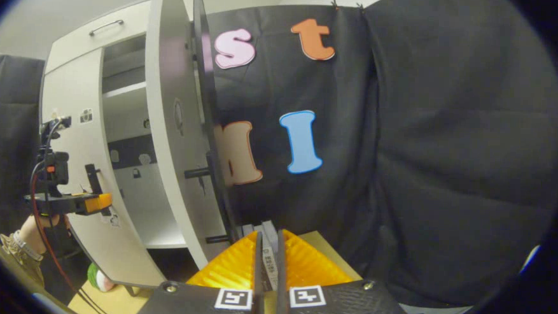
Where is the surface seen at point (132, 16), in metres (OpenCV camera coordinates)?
(-0.393, -0.430, 0.315)

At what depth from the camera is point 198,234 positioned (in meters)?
0.192

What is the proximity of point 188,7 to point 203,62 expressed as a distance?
218 millimetres

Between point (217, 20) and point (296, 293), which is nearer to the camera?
point (296, 293)

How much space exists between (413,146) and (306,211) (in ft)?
2.020

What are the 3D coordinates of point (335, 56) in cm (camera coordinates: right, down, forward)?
(28.4, -55.2, 86.4)

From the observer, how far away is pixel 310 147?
92.6 cm

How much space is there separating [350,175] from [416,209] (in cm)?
38.9

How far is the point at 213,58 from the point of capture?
839mm

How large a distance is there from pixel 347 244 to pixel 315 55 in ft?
4.031

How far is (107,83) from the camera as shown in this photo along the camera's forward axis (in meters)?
0.559

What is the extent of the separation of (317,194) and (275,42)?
0.865 metres

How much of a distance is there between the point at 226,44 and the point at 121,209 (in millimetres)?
906

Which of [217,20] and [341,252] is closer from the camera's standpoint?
[217,20]

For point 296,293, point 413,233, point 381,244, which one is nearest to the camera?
point 296,293

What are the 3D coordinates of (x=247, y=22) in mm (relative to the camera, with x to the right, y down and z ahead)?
(-150, -774, 826)

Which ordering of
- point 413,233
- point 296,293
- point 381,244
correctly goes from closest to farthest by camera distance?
point 296,293 → point 413,233 → point 381,244

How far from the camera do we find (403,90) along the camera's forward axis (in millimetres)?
720

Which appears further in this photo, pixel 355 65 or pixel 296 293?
pixel 355 65

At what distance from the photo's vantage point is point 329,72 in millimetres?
880

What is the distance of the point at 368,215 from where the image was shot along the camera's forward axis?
1088 mm

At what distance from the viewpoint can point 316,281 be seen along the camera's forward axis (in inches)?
3.18

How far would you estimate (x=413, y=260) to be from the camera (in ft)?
2.601
